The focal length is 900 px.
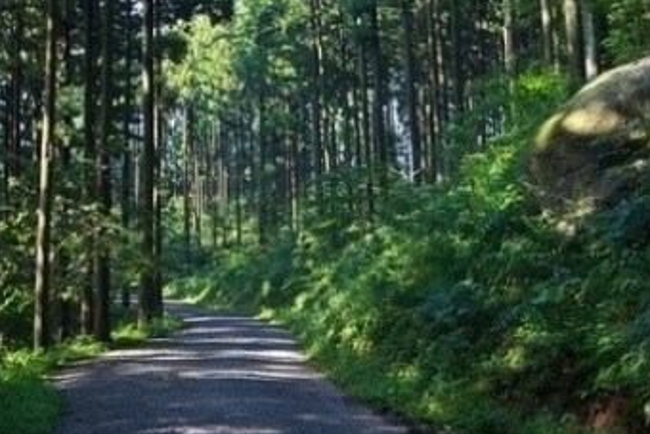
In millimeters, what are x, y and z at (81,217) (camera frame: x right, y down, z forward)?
(-5625, -2, 20289)

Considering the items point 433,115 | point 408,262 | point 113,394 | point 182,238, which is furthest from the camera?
point 182,238

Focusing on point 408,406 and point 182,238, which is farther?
point 182,238

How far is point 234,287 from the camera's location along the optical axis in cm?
4880

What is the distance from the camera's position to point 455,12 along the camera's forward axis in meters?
29.1

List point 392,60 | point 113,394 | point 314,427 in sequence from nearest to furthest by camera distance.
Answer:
1. point 314,427
2. point 113,394
3. point 392,60

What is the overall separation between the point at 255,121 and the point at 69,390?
51042 mm

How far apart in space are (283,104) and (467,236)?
1586 inches

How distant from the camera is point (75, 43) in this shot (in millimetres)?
28329

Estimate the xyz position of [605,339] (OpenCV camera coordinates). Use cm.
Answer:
(264, 115, 879)

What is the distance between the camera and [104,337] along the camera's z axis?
69.7ft

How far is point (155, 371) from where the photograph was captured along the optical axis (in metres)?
15.3

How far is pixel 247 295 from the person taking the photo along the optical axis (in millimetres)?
45304

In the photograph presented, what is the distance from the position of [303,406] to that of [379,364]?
9.31 ft

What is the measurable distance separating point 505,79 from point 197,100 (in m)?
38.0

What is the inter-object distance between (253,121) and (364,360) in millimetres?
48086

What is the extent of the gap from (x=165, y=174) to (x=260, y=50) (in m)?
16.7

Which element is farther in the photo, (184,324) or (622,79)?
(184,324)

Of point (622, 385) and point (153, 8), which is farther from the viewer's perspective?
point (153, 8)

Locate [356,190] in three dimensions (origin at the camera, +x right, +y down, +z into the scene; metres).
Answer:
(1.17, -1.05, 34.67)

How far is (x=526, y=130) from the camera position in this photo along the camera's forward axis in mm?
18906

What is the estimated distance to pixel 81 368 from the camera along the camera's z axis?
16.8 m

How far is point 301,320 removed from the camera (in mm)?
27401
